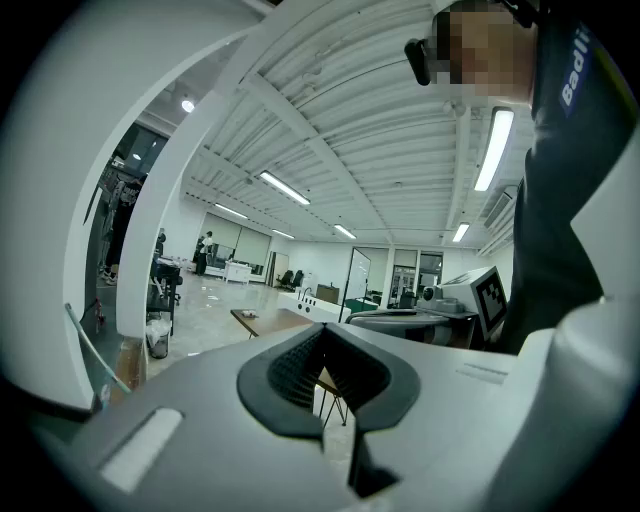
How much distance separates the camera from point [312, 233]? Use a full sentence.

The camera sees point [312, 233] at a depth of 18 ft.

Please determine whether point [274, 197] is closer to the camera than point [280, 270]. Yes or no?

Yes.

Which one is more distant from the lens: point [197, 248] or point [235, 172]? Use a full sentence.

Between point [197, 248] and point [235, 172], the object deeper in the scene is point [197, 248].

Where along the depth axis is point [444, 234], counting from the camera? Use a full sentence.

Point [444, 234] has a depth from the camera of 11 ft.

